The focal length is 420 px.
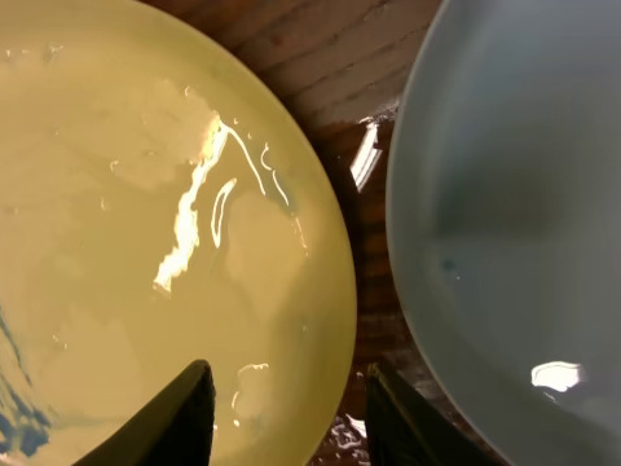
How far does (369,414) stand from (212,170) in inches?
3.21

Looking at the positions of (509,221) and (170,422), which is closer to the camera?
(170,422)

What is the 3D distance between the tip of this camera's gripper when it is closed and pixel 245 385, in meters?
0.054

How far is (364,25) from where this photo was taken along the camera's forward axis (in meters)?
0.121

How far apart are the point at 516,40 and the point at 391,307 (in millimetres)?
82

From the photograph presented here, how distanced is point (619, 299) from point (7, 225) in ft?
0.648

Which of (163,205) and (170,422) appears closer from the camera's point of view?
(170,422)

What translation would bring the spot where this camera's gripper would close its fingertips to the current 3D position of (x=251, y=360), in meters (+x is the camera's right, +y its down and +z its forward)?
(-0.014, 0.008, 0.045)

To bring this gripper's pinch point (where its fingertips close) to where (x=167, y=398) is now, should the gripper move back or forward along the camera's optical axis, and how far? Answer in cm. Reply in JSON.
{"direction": "back", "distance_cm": 2.2}

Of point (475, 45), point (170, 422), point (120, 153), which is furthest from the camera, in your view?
point (120, 153)

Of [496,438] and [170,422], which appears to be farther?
[496,438]

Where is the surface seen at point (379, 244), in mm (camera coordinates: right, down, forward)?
(21, 3, 132)

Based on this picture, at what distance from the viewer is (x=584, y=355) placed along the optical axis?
12.5 cm

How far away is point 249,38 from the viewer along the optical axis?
128 millimetres

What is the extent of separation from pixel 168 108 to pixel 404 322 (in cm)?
10.0

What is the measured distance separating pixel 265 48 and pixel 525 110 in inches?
2.99

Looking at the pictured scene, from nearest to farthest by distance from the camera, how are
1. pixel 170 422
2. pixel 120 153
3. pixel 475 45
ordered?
pixel 170 422 → pixel 475 45 → pixel 120 153

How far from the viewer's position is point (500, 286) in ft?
0.413

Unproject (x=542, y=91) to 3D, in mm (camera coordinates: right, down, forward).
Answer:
(60, -37, 111)

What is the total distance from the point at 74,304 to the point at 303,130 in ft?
0.339

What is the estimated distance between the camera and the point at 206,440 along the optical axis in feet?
0.290

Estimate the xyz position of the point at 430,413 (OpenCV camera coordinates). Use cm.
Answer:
(2.0, 3.0, 7.0)

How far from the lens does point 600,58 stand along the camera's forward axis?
10.7 cm

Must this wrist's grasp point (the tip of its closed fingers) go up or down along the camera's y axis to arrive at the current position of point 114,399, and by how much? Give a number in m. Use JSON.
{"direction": "down", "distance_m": 0.027}

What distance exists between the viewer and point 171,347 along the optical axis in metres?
0.145

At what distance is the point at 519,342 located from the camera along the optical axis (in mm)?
128

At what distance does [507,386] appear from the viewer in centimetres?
12.8
